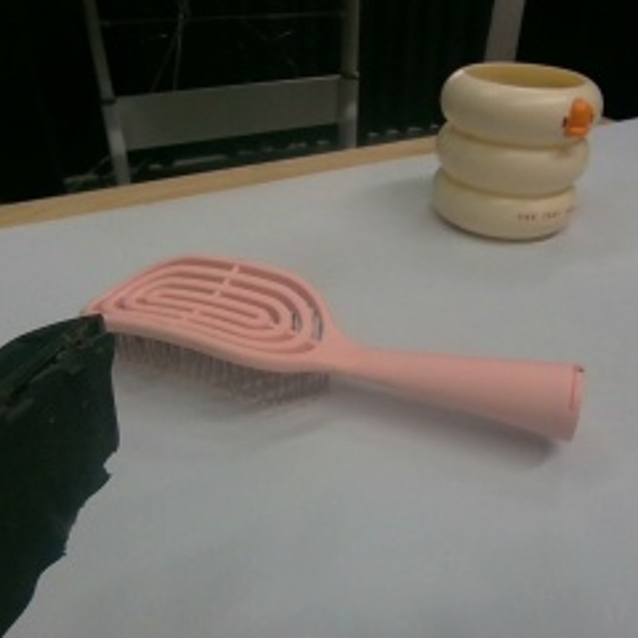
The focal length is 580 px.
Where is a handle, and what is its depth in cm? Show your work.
Position in the image: (519, 392)
Opposite edges: (350, 347), (577, 404)
Size in the image = sqrt((577 - 350)^2 + (404 - 347)^2) = 234 px
Physical size ≈ 9.3 cm
Distance = focal length * physical size / size in the image = 580 * 9.3 / 234 = 23.1 cm
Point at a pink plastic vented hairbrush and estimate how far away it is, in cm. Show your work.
Position in the image: (219, 315)
Opposite edges: (117, 284), (573, 431)
Size in the image = sqrt((573 - 117)^2 + (431 - 284)^2) = 479 px
Physical size ≈ 21.5 cm
Distance = focal length * physical size / size in the image = 580 * 21.5 / 479 = 26.0 cm
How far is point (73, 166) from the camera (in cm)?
172.5
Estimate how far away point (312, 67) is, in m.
2.03
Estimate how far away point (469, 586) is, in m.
0.19
